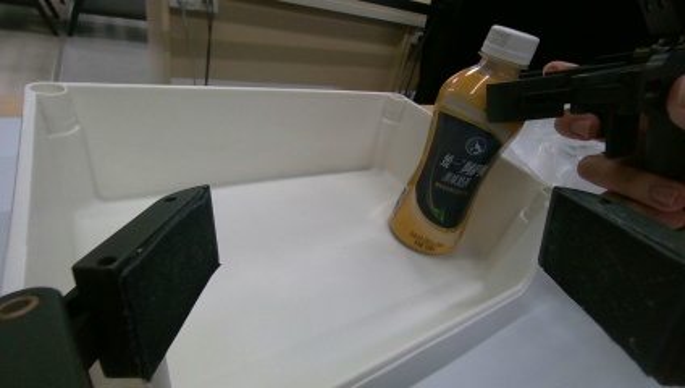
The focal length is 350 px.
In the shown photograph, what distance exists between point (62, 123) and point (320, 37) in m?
1.558

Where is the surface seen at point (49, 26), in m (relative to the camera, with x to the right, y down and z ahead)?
(-2.062, -1.177, 2.449)

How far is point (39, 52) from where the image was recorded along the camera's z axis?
211.8cm

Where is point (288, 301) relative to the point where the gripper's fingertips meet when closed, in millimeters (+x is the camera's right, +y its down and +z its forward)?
(-43, 59, 104)

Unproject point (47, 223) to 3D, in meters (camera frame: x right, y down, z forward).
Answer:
(-0.122, 0.012, 0.144)

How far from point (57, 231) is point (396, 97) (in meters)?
0.290

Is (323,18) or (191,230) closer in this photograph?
(191,230)

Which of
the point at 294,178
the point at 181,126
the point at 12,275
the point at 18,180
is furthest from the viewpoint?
the point at 294,178

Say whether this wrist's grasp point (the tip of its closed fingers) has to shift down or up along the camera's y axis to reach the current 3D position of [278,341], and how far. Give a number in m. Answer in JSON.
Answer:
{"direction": "down", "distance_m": 0.075}

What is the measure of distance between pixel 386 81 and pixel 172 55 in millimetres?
1087

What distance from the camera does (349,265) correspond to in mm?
253

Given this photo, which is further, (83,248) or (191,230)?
(83,248)

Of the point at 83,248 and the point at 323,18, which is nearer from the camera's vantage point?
the point at 83,248

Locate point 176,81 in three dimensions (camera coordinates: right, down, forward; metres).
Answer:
(-0.677, -0.460, 1.425)

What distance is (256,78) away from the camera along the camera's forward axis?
156.5 cm

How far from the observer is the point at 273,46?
1.524 meters

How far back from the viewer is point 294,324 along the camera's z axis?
0.207 meters

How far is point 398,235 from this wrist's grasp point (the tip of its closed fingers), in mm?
178

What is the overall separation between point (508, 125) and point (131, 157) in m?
0.257

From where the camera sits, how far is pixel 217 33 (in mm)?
1384

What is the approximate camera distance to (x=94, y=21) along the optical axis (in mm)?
2814

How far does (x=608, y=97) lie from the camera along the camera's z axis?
17.9 cm

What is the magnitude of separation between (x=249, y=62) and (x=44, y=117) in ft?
4.707

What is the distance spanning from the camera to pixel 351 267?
0.253 m

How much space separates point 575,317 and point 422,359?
136 millimetres

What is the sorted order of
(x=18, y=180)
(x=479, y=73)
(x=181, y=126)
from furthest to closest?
(x=181, y=126), (x=479, y=73), (x=18, y=180)

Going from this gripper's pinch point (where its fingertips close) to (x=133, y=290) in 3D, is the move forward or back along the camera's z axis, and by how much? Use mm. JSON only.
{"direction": "back", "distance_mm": 53}
